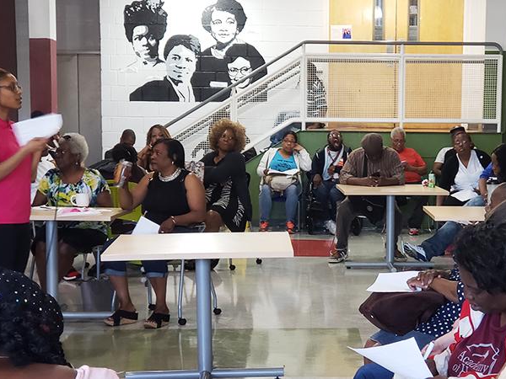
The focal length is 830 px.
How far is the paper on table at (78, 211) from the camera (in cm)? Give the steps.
Opposite edges: (56, 211), (99, 211)
Actual size ~ 27.0 cm
Size in the image = 99 - 56 = 43 px
Distance from the camera = focal length * actual size / size in the image = 830 * 27.0 / 43 = 521.2 cm
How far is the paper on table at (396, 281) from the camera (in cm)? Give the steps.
Opposite edges: (367, 291), (413, 289)
Actual size ~ 18.3 cm
Size in the image = sqrt((413 - 367)**2 + (291 - 289)**2) = 46 px
Distance from the camera = focal length * actual size / size in the image = 830 * 18.3 / 46 = 330.2 cm
